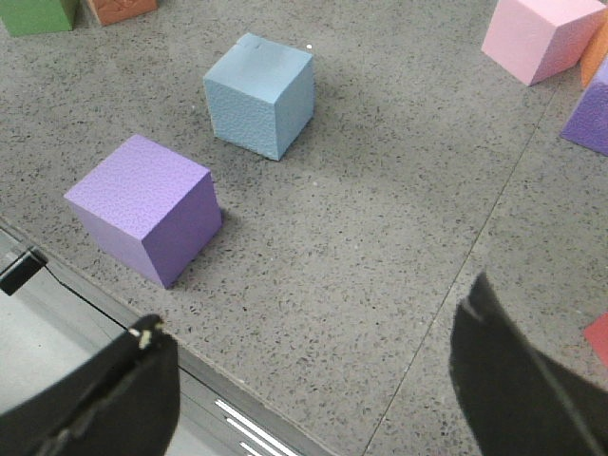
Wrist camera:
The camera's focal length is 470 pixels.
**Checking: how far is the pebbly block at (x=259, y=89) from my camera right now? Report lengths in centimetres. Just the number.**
32.7

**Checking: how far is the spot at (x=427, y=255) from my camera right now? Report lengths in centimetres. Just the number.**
31.8

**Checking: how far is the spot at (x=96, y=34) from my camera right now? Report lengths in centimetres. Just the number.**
46.1

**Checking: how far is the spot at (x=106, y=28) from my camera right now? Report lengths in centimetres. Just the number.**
46.7

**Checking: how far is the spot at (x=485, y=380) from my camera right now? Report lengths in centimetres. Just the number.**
9.5

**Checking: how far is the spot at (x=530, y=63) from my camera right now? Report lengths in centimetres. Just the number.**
40.4

